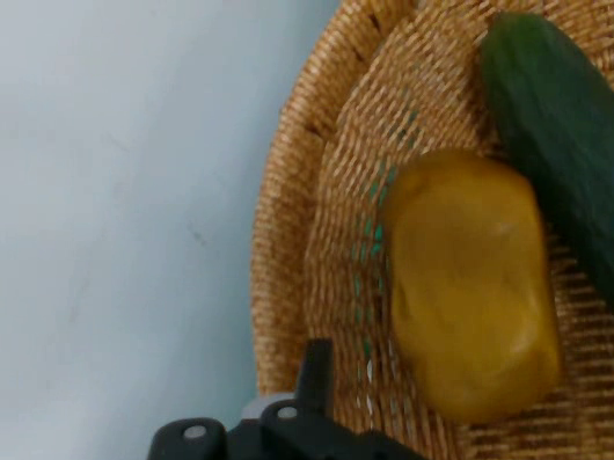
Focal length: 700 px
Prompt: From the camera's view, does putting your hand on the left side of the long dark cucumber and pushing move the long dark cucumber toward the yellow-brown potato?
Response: no

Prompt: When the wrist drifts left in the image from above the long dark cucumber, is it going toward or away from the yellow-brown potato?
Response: toward

